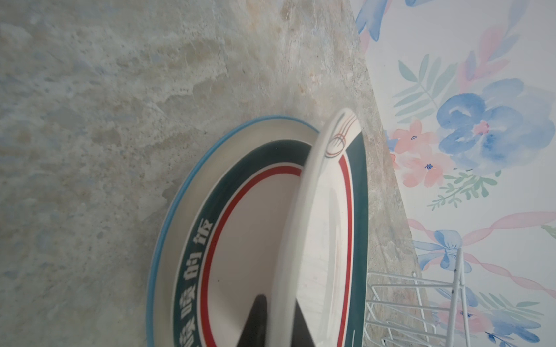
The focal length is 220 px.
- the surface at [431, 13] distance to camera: 31.8 centimetres
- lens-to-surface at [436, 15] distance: 31.7 centimetres
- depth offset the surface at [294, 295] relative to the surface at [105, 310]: -2.9 centimetres
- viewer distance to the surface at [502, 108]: 33.6 centimetres
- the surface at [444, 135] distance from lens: 39.6 centimetres
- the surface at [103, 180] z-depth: 11.2 centimetres
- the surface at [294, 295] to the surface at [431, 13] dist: 40.5 centimetres
